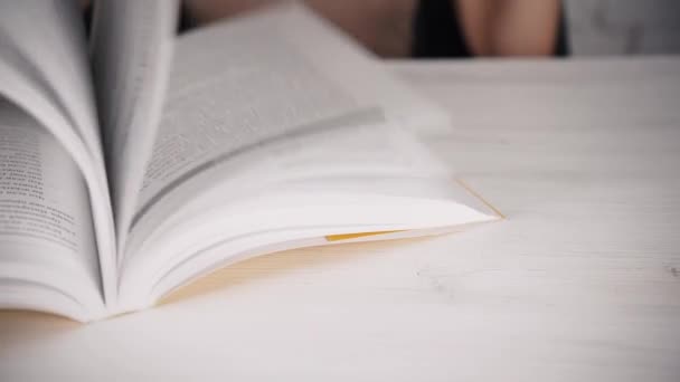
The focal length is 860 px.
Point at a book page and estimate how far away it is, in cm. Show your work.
Pixel: (277, 152)
Edges: (143, 192), (428, 108)
Size in the image = sqrt((428 - 143)^2 + (192 - 108)^2) = 297 px
True size ≈ 12.5 cm
Depth = focal length * true size / size in the image = 860 * 12.5 / 297 = 36.2 cm
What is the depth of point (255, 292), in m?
0.333
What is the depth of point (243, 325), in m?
0.318
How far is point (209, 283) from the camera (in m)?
0.339
